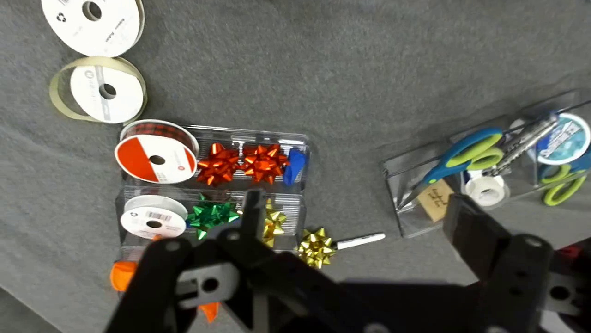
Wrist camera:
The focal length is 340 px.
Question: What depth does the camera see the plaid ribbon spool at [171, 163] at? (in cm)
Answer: 44.3 cm.

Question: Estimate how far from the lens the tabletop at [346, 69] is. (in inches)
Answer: 17.9 in.

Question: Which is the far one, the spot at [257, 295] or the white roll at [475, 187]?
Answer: The white roll at [475, 187].

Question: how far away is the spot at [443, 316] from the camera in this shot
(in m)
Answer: 0.084 m.

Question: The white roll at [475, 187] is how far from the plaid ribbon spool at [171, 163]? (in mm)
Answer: 439 mm.

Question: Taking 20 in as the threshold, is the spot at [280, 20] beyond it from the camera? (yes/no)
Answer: No.

